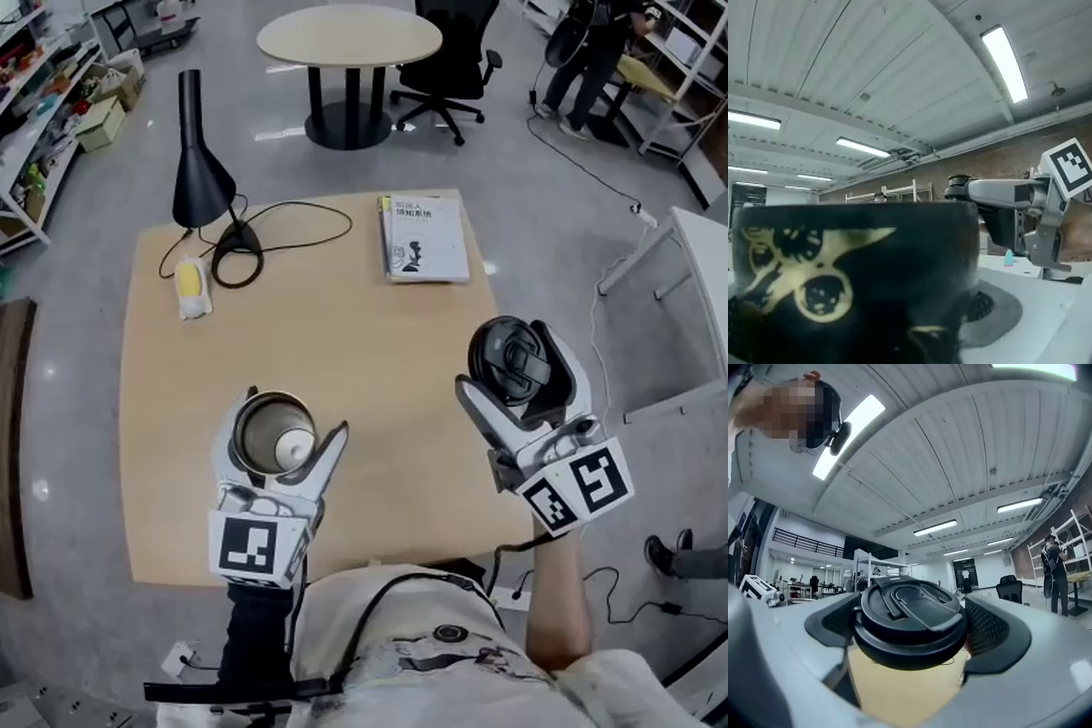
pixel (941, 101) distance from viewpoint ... 2.4 metres
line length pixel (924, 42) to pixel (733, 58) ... 2.0 metres
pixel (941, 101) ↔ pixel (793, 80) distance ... 2.0 metres
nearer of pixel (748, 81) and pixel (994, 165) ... pixel (748, 81)
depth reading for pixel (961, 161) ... 3.6 metres
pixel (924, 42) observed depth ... 1.4 metres
